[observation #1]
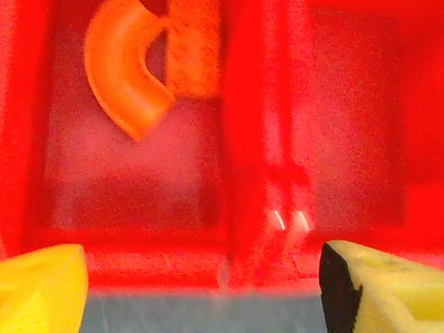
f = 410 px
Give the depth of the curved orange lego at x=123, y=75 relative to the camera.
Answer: Around 219mm.
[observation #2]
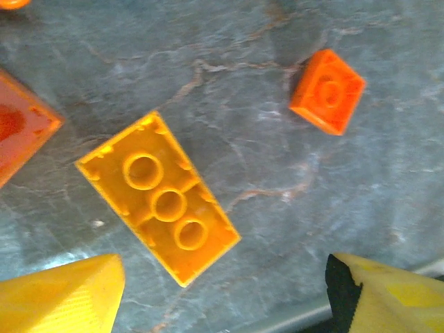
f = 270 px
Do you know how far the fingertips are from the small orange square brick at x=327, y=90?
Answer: approx 102mm
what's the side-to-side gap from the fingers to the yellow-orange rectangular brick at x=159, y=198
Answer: Probably 25mm left.
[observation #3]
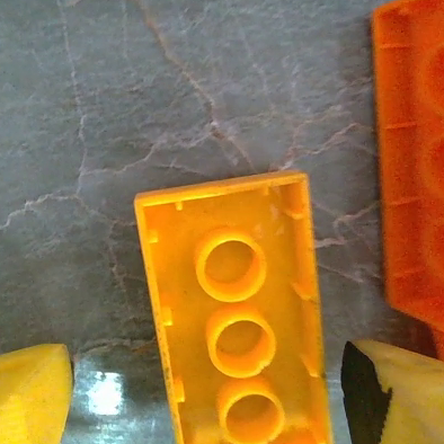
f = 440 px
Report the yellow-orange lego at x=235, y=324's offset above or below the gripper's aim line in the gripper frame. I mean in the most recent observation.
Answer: It's 9mm up.
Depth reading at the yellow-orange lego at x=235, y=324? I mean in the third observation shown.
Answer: Roughly 91mm from the viewpoint.
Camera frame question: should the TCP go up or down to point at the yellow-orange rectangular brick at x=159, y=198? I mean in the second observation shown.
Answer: Move up in the image.
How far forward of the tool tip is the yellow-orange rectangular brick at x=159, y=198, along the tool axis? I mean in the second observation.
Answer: About 25mm along the axis.
